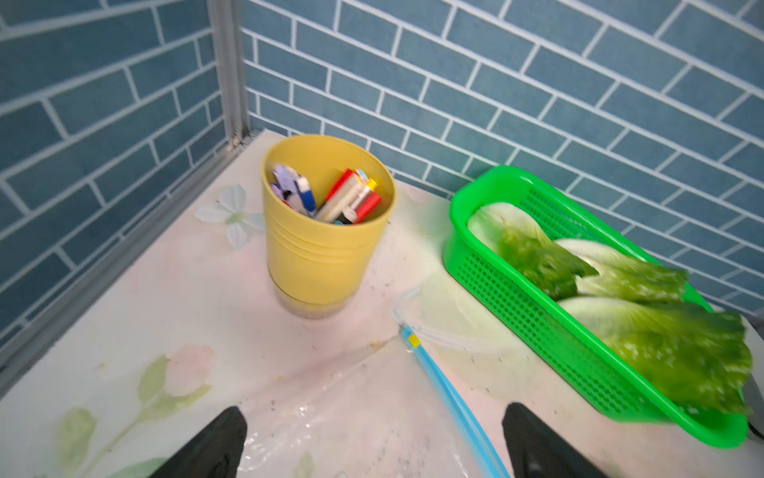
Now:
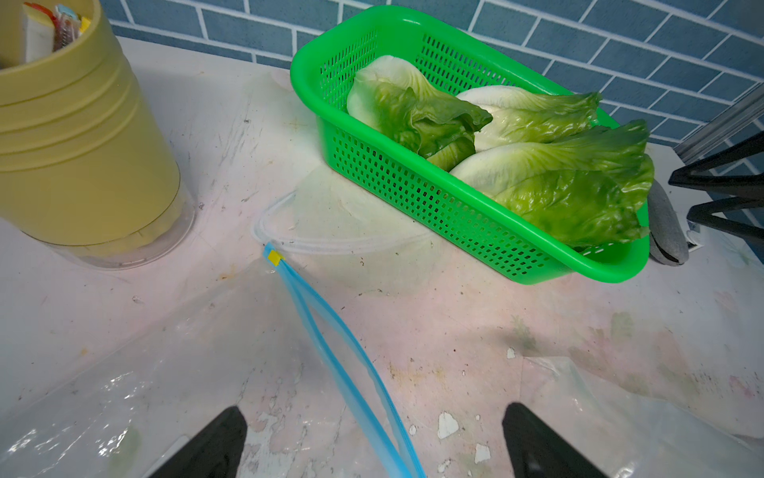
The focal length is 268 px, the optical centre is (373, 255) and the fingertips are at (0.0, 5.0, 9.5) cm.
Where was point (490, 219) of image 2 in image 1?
[597, 357]
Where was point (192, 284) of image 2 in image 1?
[350, 344]
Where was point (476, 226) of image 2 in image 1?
[578, 358]
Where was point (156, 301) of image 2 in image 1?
[327, 351]
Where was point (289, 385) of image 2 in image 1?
[418, 454]
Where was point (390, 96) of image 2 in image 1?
[517, 240]
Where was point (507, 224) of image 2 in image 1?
[615, 366]
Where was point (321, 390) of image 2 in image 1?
[443, 467]
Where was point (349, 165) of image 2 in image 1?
[470, 277]
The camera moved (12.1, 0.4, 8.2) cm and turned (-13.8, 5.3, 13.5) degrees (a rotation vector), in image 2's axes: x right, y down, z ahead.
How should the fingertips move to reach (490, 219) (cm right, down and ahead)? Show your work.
Same point in image 1: (597, 357)
Lens distortion: small
Without the rotation = (597, 357) rotated by (13.8, -5.3, -13.5) degrees = (559, 239)
Disparity in x = 559 - 490 = 69 px
Pixels from centre = 559 - 373 = 186 px
Depth = (focal length × move right - pixels from centre × move ahead) / disparity = (268 × 12.1 - 186 × 8.2) / 69 = (3242.8 - 1525.2) / 69 = 1717.6 / 69 = 24.9 cm
Right of the camera ≈ 10.8 cm
Down from the camera ≈ -3.1 cm
From the fingertips = (right, down, depth) - fingertips = (10.8, -3.1, 24.9) - (0.0, 5.0, 9.5) = (10.8, -8.1, 15.4) cm
Between the fingers? no
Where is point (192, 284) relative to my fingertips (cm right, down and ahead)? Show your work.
Same point in image 1: (350, 344)
Lens distortion: small
Without the rotation = (350, 344) rotated by (13.8, -5.3, -13.5) degrees = (340, 283)
Disparity in x = 340 - 192 = 148 px
Pixels from centre = 340 - 373 = -33 px
Depth = (focal length × move right - pixels from centre × move ahead) / disparity = (268 × 12.1 - (-33) × 8.2) / 148 = (3242.8 - (-270.6)) / 148 = 3513.4 / 148 = 23.7 cm
Right of the camera ≈ -16.0 cm
Down from the camera ≈ 2.3 cm
From the fingertips = (right, down, depth) - fingertips = (-16.0, 2.3, 23.7) - (0.0, 5.0, 9.5) = (-16.0, -2.7, 14.2) cm
Between the fingers? no
